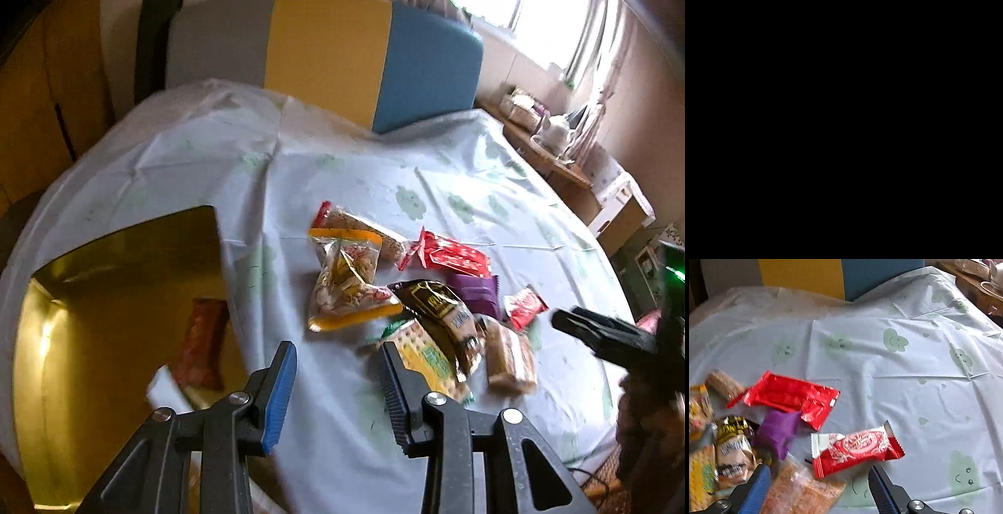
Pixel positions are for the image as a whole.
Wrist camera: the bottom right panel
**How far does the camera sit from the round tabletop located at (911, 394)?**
~24 centimetres.

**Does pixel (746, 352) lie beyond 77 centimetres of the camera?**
Nope.

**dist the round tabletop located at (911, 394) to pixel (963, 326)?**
~26 centimetres.

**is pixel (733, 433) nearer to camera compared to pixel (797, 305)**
Yep.

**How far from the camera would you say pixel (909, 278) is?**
~68 centimetres.

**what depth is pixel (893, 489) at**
~8 centimetres.

